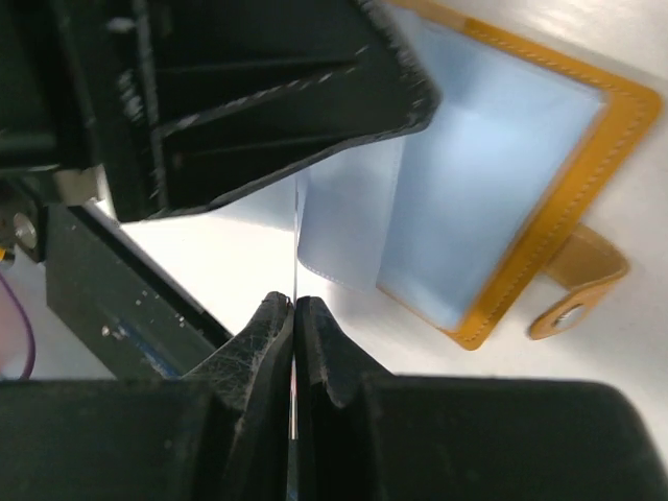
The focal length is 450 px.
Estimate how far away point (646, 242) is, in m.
0.14
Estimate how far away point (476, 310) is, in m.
0.17
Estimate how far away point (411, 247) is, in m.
0.17
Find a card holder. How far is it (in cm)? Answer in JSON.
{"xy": [443, 209], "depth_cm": 15.7}
